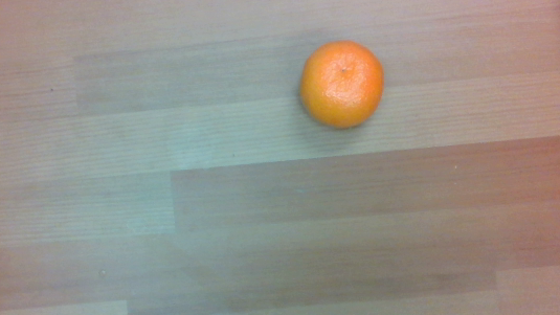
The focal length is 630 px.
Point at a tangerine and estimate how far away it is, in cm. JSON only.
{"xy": [340, 85], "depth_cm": 39.6}
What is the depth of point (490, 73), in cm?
43.5
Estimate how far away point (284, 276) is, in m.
0.433
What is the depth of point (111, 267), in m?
0.437
